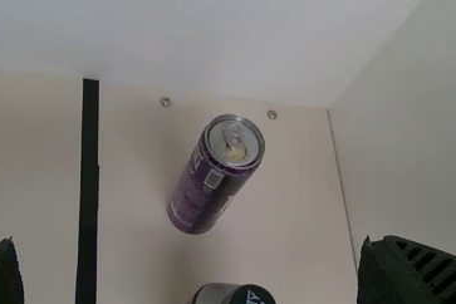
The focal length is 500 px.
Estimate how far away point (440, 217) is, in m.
0.478
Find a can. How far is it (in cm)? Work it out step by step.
Position in the image: (229, 151)
Opposite edges: (189, 161), (240, 188)
Size in the image = √((240 − 189)² + (188 − 161)²) = 58 px
Real size ≈ 5.2 cm
Depth = focal length × real size ÷ size in the image = 500 × 5.2 ÷ 58 = 44.8 cm
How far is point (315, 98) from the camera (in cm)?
65.7
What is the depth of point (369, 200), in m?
0.583
